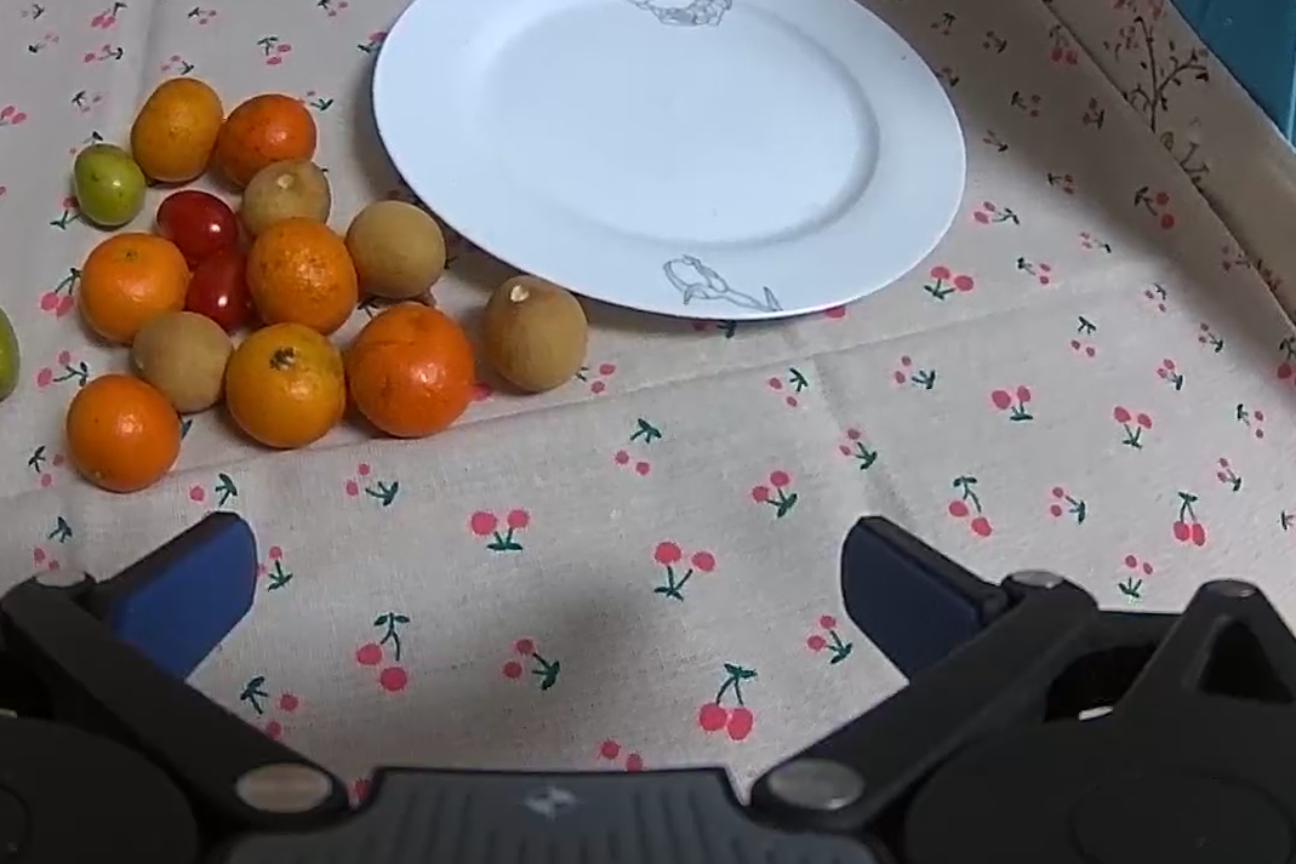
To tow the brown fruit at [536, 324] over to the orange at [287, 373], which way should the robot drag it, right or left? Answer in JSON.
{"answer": "left"}
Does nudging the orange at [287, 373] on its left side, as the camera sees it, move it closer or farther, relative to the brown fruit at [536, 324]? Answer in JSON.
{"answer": "closer"}
